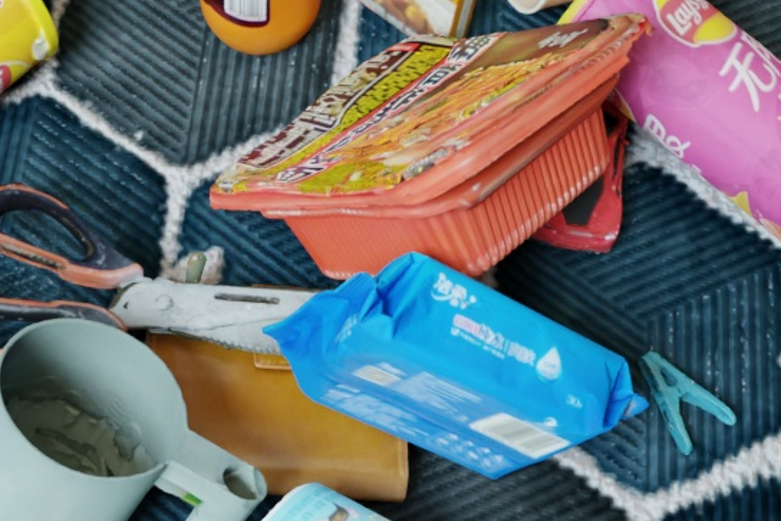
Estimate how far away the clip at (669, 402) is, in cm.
65.9
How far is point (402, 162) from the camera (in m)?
0.59
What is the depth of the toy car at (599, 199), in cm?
69.9
